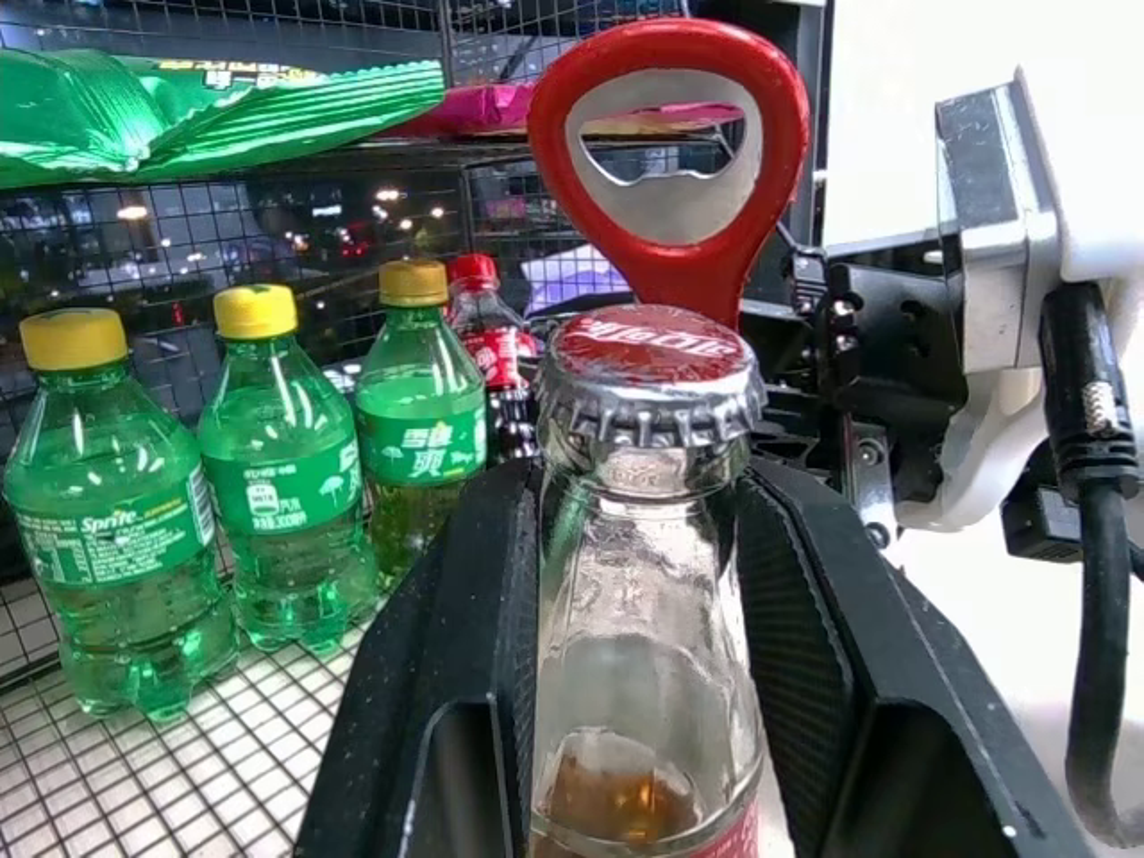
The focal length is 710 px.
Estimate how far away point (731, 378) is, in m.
0.09
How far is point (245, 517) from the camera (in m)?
0.28
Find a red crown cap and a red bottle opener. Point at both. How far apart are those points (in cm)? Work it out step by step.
Red crown cap: pixel (651, 360), depth ≈ 9.4 cm
Red bottle opener: pixel (689, 279), depth ≈ 12.1 cm
Gap in the image plane ≈ 1.9 cm
Depth gap = 12.1 − 9.4 = 2.7 cm
Distance = √(gap in the image plane² + depth gap²) = √(1.9² + 2.7²) = 3.3 cm
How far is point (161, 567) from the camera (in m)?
0.26
